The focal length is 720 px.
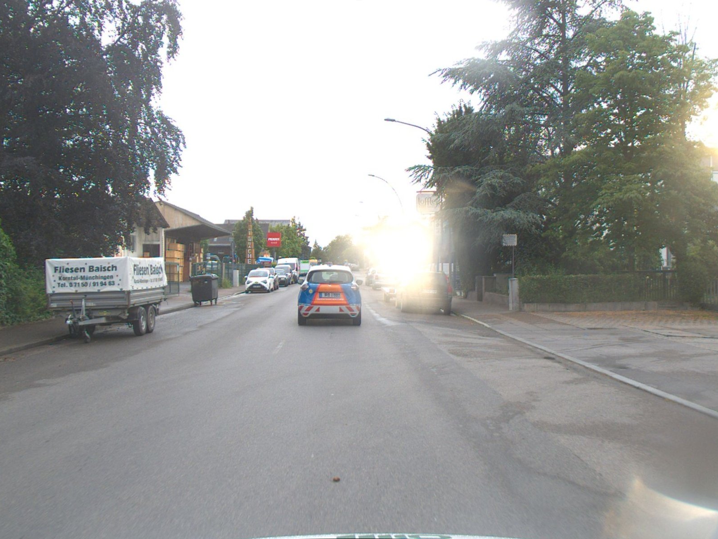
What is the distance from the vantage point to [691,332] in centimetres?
1714

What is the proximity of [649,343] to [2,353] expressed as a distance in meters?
12.8

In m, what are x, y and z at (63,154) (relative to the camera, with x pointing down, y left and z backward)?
(-3.50, 9.47, -23.17)

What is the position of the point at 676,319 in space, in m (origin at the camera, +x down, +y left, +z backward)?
(1.38, -9.14, -20.93)

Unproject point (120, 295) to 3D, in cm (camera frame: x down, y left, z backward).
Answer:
(55, 529, -1606)

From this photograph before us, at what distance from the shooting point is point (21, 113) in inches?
1013

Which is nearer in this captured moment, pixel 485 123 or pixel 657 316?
pixel 657 316

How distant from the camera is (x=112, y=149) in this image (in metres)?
22.0

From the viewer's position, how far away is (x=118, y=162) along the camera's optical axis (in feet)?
72.5

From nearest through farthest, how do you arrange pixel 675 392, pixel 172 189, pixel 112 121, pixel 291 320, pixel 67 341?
1. pixel 675 392
2. pixel 67 341
3. pixel 291 320
4. pixel 112 121
5. pixel 172 189

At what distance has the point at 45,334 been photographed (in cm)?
1703

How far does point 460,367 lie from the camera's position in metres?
11.5

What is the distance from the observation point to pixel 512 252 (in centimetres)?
2750

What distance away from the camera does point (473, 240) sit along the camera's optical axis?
3267 centimetres

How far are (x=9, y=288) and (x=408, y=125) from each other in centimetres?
2529

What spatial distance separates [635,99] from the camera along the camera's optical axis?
27.0m

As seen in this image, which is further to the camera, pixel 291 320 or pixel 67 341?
pixel 291 320

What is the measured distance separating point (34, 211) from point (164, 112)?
18.0ft

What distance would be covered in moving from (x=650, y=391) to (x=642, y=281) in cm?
2144

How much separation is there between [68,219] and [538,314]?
15073 mm

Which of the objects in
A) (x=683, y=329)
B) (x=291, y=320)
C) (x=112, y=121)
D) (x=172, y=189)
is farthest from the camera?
(x=172, y=189)

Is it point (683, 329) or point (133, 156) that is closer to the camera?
point (683, 329)

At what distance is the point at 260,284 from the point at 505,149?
2084 centimetres
